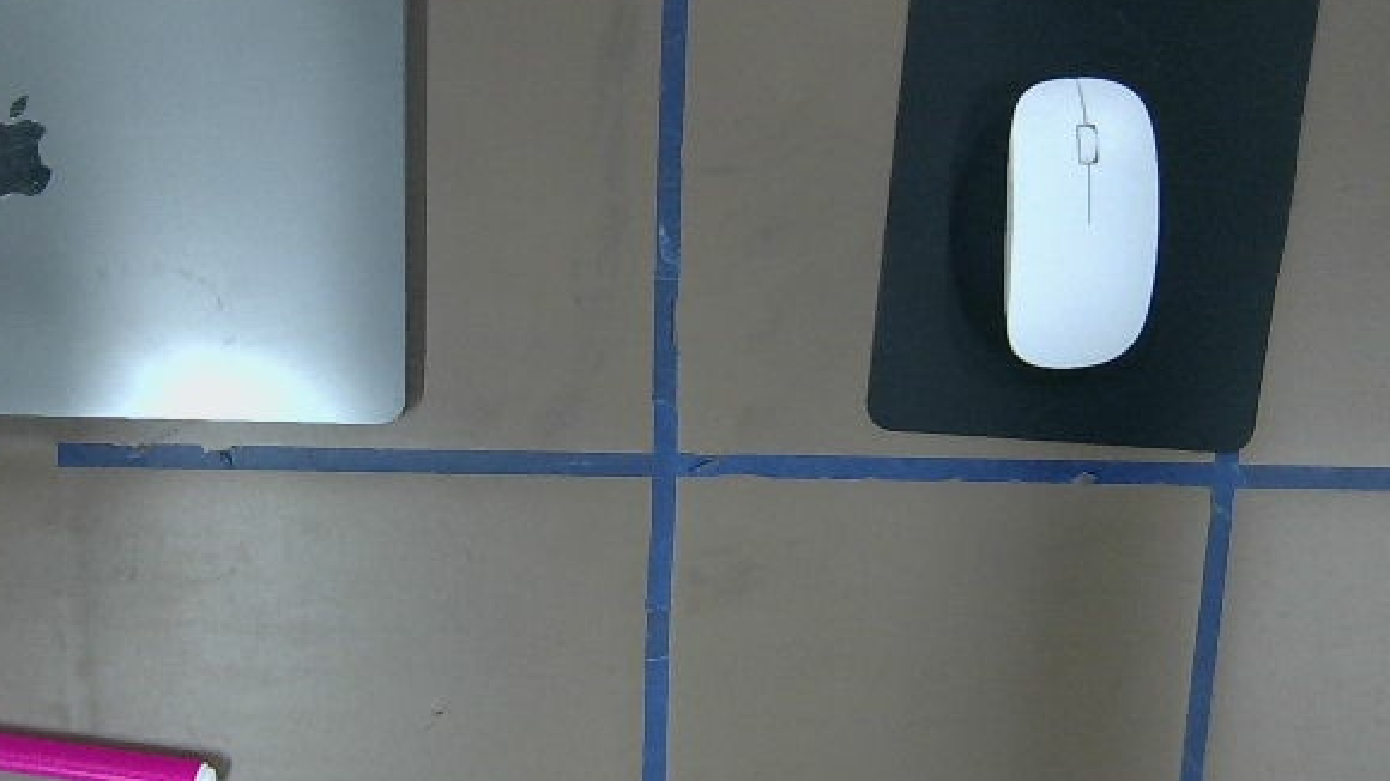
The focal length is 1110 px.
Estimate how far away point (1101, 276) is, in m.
0.428
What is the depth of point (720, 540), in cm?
46.9
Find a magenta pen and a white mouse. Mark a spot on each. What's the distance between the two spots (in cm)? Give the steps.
Magenta pen: at (17, 753), depth ≈ 46.5 cm
White mouse: at (1084, 195), depth ≈ 42.4 cm
Difference across the image ≈ 48.7 cm
Depth difference = 46.5 - 42.4 = 4.1 cm
Distance = √(difference across the image² + depth difference²) = √(48.7² + 4.1²) = 48.9 cm
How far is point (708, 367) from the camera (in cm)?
45.7
